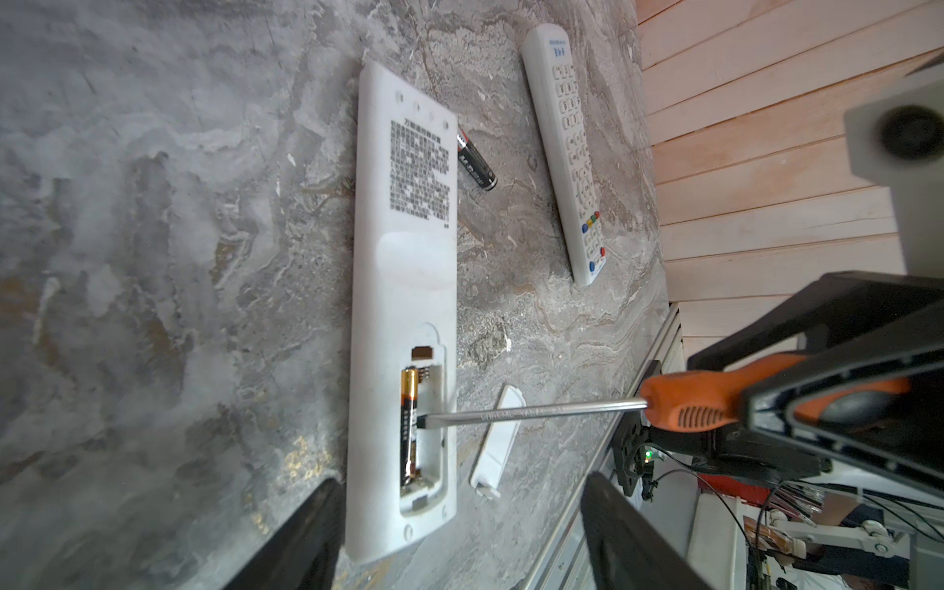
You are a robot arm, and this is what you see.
Question: In the direction the gripper is pointing, would moving 0.09 m leave the fingertips short of the white remote control at (545,50)? (yes/no)
Answer: yes

Question: Which side should the gripper move toward to increase its distance from the white remote control at (545,50)?
Answer: left

Question: Should the battery at (470,158) go down or up in the frame in order to reach the white remote control at (545,50)?
Answer: up

Question: Would moving the gripper ahead by 0.31 m carry its fingertips past the battery at (470,158)? (yes/no)
Answer: yes

